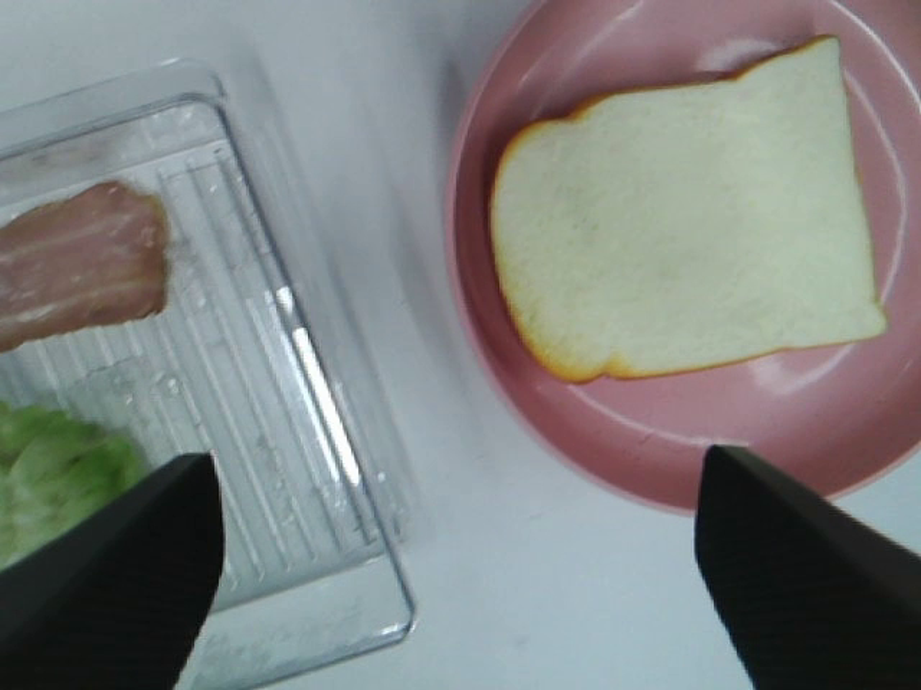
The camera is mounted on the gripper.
Q1. Which object is farther from the gripper's fingertips in 3D space, the bacon strip or the bread?
A1. The bacon strip.

Q2. Should the plate at column 829, row 413 go left or right, in this view, to end up in line with the gripper?
A2. Left.

Q3. which way does the plate at column 829, row 413 move in the image to get to the bread, up or down?
A3. Up.

Q4. gripper goes 0.2 m forward, fingertips past the plate at column 829, row 413?
A4. Yep.

